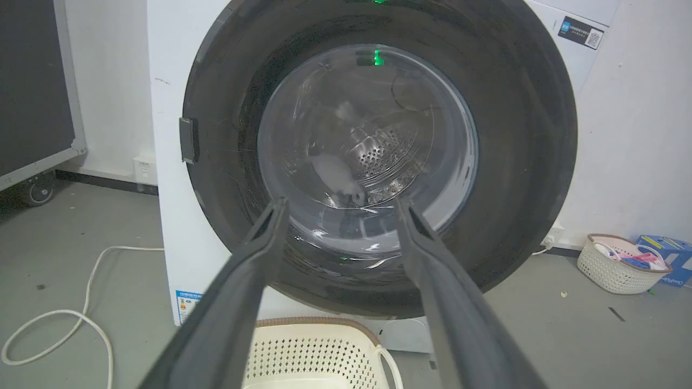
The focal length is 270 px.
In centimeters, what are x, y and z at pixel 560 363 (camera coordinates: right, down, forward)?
(59.4, 48.5, 69.4)

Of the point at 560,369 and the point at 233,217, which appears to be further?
the point at 560,369

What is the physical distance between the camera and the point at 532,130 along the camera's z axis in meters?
0.34

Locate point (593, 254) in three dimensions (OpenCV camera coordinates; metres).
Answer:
(1.061, 0.281, 1.083)

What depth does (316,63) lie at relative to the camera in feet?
1.19

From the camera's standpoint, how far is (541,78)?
304mm

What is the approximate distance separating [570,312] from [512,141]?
2.988 feet

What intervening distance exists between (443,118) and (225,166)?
331 mm

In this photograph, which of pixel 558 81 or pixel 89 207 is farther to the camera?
pixel 89 207

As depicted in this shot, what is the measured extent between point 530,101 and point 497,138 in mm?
60

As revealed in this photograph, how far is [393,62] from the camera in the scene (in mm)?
363

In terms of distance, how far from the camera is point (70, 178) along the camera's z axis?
3.292 ft

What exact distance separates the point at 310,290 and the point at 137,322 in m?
0.47

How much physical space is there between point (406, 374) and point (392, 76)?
0.64 metres

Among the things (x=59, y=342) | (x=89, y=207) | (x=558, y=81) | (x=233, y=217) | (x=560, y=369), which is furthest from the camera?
(x=89, y=207)

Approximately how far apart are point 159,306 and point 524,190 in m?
0.81

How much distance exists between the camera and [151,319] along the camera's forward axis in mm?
598

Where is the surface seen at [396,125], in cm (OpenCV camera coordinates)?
(8.1, -10.0, 42.0)

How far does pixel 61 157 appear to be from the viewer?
859mm

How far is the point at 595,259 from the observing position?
3.534 feet

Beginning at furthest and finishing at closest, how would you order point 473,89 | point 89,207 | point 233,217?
point 89,207
point 233,217
point 473,89

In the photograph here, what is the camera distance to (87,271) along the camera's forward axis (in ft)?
2.22

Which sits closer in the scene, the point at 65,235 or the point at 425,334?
the point at 425,334
